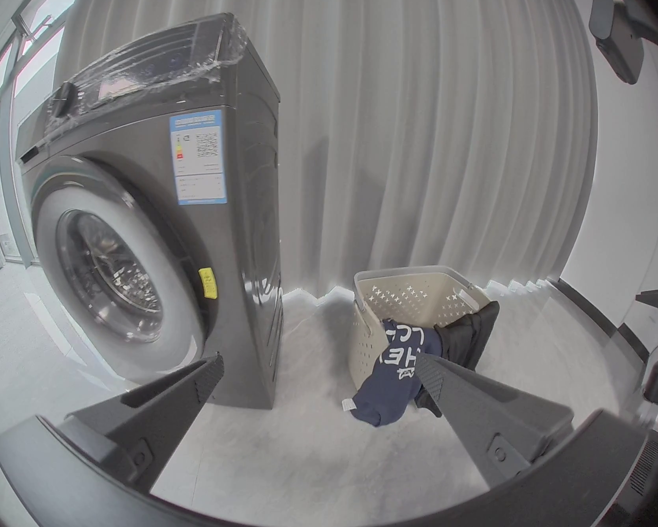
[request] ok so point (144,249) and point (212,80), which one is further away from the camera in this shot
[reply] point (144,249)
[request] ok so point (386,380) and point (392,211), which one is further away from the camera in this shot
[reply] point (392,211)
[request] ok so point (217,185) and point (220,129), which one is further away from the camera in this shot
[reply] point (217,185)
